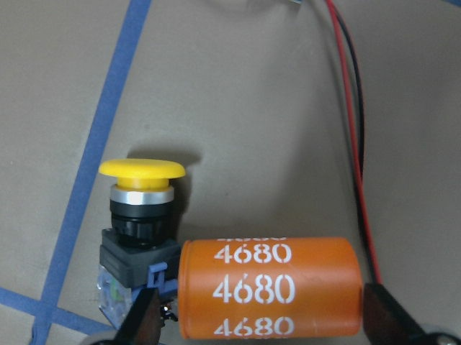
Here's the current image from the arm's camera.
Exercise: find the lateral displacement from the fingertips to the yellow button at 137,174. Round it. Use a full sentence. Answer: The left/right gap between the gripper fingers and the yellow button at 137,174 measures 2 in to the left.
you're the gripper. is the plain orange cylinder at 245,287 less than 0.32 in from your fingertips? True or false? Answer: false
